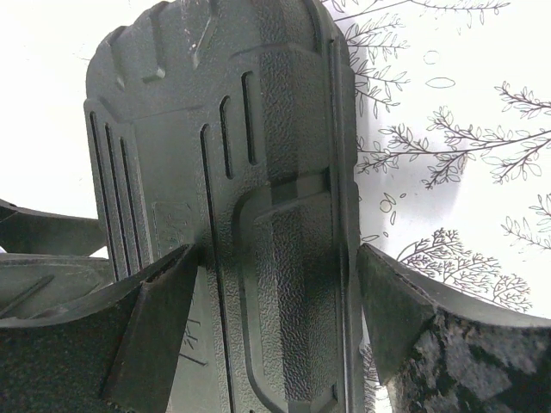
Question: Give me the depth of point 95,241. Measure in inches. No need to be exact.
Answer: approx. 11 in

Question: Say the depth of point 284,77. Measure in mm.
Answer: approx. 112 mm

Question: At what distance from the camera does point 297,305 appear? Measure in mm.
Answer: approx. 125 mm

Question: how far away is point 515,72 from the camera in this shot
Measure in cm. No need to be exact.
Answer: approx. 12 cm

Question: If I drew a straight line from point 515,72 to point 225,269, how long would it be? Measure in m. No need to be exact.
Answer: approx. 0.13 m

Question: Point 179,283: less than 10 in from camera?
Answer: yes

